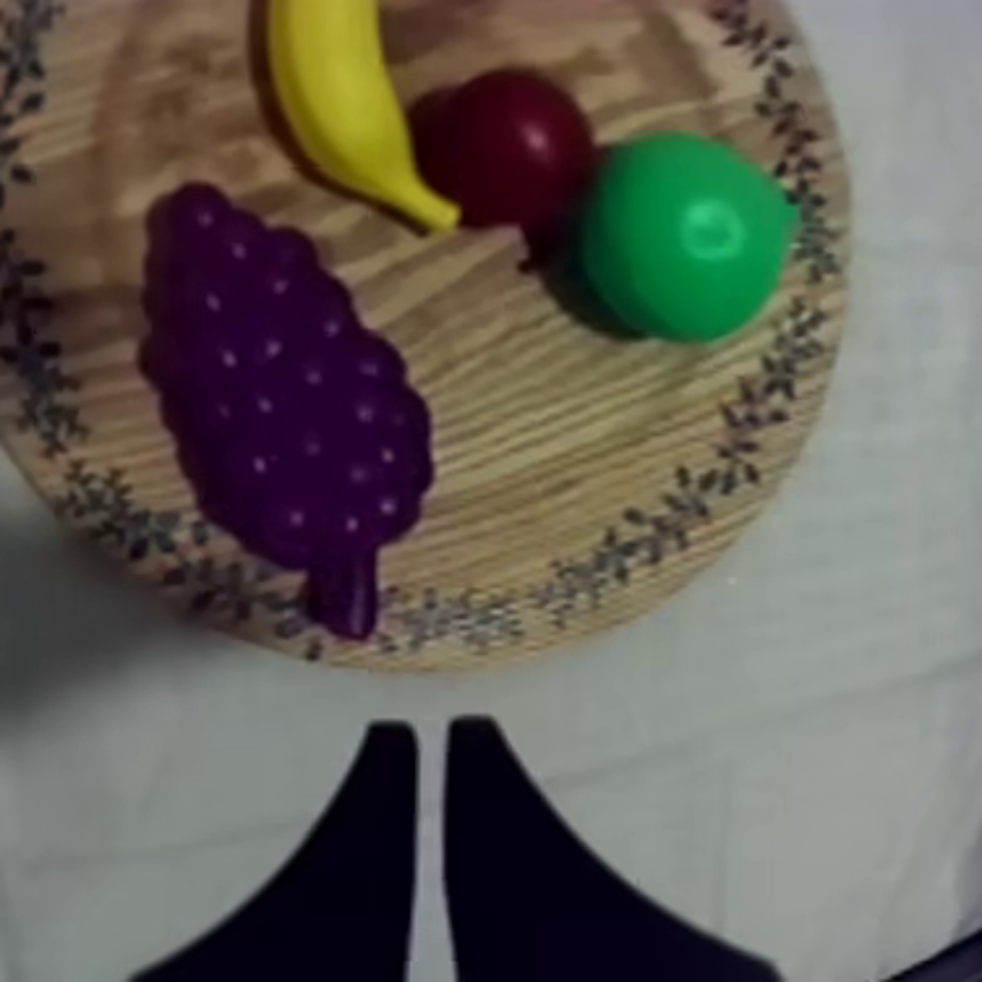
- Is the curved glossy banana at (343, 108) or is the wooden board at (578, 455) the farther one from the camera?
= wooden board
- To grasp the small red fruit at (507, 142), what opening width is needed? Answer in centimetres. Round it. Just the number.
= 6
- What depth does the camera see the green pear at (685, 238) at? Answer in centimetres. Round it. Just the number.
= 30
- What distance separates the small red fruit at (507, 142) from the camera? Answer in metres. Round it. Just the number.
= 0.29
